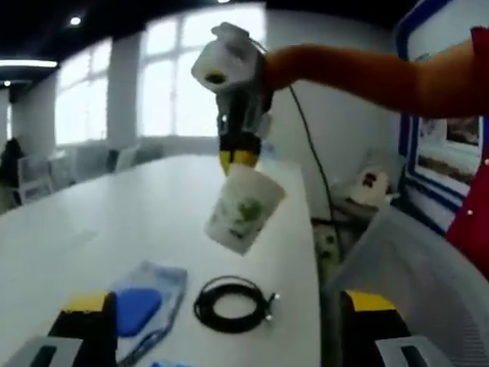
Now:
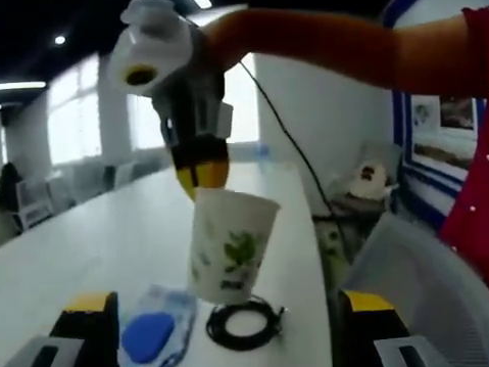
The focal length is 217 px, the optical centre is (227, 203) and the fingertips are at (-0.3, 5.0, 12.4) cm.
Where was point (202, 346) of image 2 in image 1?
[188, 325]
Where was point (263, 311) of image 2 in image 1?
[254, 296]
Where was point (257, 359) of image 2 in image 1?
[243, 342]
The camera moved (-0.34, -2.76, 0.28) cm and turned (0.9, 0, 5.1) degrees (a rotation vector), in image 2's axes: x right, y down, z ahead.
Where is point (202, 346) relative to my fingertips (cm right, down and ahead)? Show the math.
Same point in image 1: (188, 325)
Lens distortion: too large to triangulate
Estimated depth ≈ 27.9 cm
Right of the camera ≈ -3.8 cm
Down from the camera ≈ 21.8 cm
Offset = (right, down, depth) - fingertips = (-3.8, 21.8, 27.9) - (-0.3, 5.0, 12.4) = (-3.5, 16.8, 15.5) cm
Between the fingers? no
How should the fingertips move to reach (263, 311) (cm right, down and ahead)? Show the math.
Same point in image 1: (254, 296)
Lens distortion: too large to triangulate
Estimated depth ≈ 33.1 cm
Right of the camera ≈ 6.2 cm
Down from the camera ≈ 18.2 cm
Offset = (right, down, depth) - fingertips = (6.2, 18.2, 33.1) - (-0.3, 5.0, 12.4) = (6.5, 13.2, 20.7) cm
Between the fingers? no
